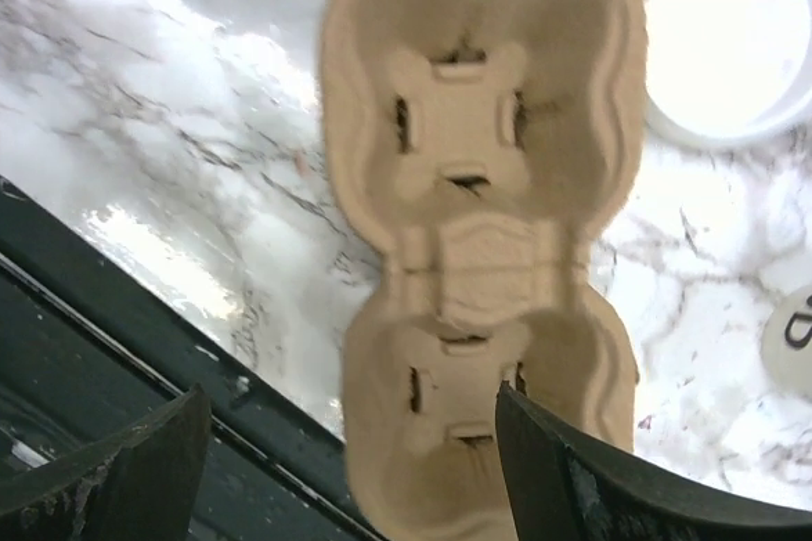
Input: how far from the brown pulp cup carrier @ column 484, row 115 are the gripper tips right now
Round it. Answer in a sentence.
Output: Measured from the fingertips, the brown pulp cup carrier @ column 484, row 115 is 0.13 m away.
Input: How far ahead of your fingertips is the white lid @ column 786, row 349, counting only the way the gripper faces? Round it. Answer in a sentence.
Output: The approach-axis offset between the TCP and the white lid @ column 786, row 349 is 0.08 m.
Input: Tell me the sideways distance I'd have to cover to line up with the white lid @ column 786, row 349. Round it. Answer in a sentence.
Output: The left/right gap between the gripper fingers and the white lid @ column 786, row 349 measures 0.21 m to the right.
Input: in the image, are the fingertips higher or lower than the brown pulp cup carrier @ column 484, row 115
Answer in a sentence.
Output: In the image, the fingertips appear lower than the brown pulp cup carrier @ column 484, row 115.
